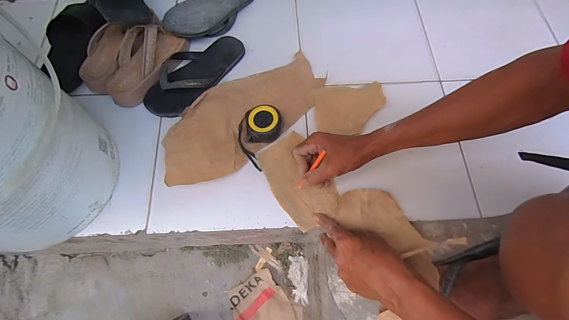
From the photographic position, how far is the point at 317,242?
55.6 centimetres

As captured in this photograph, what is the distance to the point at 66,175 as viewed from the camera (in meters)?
0.41

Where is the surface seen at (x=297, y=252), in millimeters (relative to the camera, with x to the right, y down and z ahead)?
(31, 213, 650)

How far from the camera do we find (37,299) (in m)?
0.63

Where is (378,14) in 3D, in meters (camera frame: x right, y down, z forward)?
(0.251, -0.389, 0.754)

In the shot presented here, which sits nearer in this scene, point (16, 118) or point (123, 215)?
point (16, 118)

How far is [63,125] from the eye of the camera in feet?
1.29

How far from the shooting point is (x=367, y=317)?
509mm

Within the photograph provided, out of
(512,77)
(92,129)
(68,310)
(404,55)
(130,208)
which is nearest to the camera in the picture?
(512,77)

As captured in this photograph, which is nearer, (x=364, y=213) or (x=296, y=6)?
(x=364, y=213)

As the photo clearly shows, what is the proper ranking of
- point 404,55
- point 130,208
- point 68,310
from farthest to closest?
point 404,55 → point 68,310 → point 130,208

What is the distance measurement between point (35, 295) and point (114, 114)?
1.462 feet

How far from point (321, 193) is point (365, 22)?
0.51 m

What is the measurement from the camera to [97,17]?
61.7 cm

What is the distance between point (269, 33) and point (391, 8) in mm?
337

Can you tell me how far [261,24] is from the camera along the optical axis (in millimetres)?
691

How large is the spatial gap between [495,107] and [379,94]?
0.749 feet

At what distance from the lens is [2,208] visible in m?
0.34

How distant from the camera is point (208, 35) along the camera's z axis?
657 mm

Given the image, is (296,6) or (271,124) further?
(296,6)

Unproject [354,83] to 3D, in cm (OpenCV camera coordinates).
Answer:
(15.3, -16.6, 61.7)

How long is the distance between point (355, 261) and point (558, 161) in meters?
0.32

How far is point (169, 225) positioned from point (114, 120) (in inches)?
10.45
